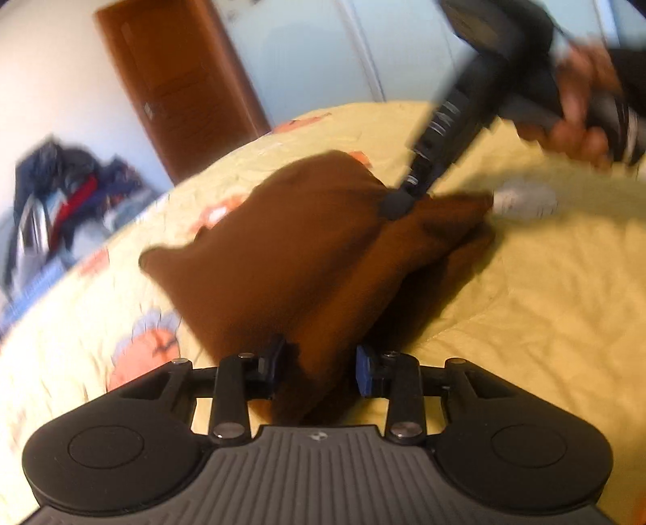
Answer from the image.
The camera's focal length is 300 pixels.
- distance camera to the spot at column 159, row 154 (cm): 220.5
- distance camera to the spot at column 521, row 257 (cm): 16.8
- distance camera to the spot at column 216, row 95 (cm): 239.3
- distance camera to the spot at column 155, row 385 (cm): 7.9
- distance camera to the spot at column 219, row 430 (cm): 6.0
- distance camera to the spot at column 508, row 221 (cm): 19.8
